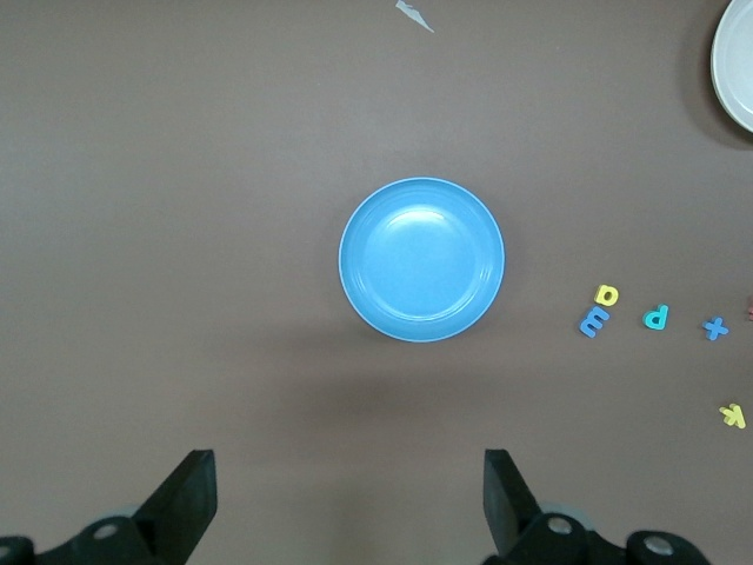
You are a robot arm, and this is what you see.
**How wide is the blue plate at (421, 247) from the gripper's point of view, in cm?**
19.7 centimeters

